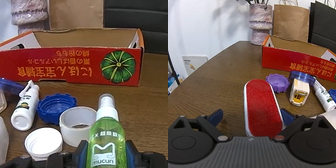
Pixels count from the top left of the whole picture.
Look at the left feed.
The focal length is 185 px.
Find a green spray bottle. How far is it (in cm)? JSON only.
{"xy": [106, 152], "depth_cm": 11.8}
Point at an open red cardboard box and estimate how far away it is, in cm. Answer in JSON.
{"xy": [64, 68], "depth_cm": 31.6}
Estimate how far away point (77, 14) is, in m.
0.531
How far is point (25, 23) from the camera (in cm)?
53.3
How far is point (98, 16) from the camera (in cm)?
52.3
